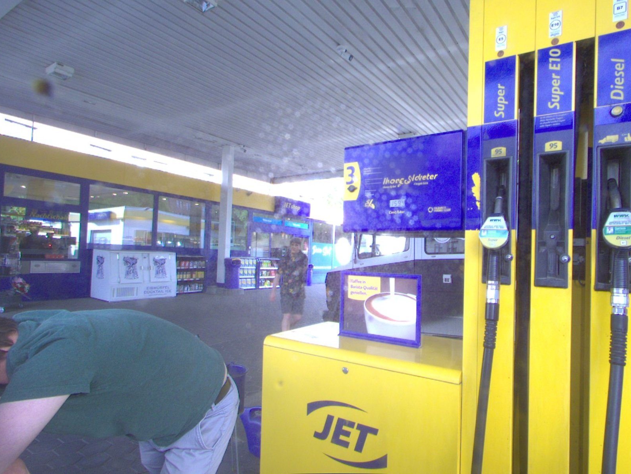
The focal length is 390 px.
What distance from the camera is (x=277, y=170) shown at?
16.0 m

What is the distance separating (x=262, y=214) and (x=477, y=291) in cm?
1249

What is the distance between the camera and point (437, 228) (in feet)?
4.78

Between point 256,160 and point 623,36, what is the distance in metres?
14.1

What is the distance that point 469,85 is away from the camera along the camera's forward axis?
3.80 feet

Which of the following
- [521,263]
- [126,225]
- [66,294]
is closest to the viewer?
[521,263]

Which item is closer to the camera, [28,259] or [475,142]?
[475,142]

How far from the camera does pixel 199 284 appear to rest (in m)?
12.2

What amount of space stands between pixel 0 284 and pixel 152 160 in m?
46.4

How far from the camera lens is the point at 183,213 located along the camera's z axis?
697 inches

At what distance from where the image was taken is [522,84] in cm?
122

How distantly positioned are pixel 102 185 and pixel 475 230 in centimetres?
1104

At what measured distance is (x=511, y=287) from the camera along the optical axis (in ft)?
15.5

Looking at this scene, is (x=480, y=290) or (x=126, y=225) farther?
(x=126, y=225)

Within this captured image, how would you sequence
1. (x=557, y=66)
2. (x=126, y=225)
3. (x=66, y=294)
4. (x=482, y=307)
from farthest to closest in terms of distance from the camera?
(x=126, y=225)
(x=66, y=294)
(x=482, y=307)
(x=557, y=66)

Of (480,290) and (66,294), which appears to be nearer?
(480,290)

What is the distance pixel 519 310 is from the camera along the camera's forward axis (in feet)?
15.3

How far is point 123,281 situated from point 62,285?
138 centimetres

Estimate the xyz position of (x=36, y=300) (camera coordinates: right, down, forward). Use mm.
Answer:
(-6315, 1382, 9145)

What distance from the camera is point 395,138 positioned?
140 cm

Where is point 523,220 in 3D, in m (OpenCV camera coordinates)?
(0.70, -0.05, 1.27)

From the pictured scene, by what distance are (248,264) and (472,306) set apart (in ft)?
32.6

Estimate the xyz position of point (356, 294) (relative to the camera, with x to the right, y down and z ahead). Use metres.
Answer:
(0.66, 0.89, 6.13)
